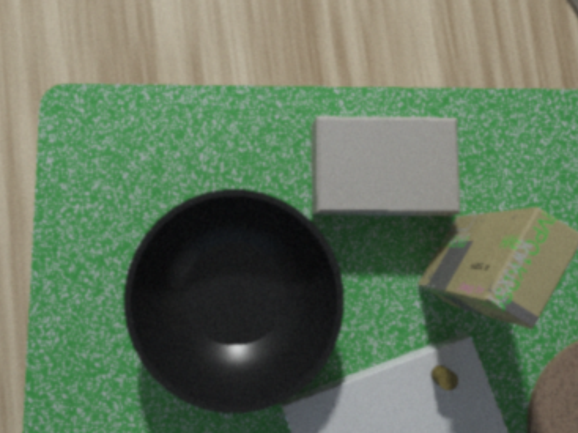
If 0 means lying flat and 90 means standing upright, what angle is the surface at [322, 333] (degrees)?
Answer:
66 deg
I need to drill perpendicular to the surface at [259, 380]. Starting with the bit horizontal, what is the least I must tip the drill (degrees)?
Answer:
32 deg
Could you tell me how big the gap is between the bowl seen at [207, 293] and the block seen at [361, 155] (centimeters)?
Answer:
0.8 centimeters
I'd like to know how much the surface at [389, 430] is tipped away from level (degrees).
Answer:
0 deg
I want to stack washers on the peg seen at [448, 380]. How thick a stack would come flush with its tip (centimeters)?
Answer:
1.0 centimeters
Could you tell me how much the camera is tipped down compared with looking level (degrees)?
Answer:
85 deg
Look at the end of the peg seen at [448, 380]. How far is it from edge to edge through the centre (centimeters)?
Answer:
0.9 centimeters
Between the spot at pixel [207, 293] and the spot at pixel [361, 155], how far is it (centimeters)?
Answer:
9.5 centimeters
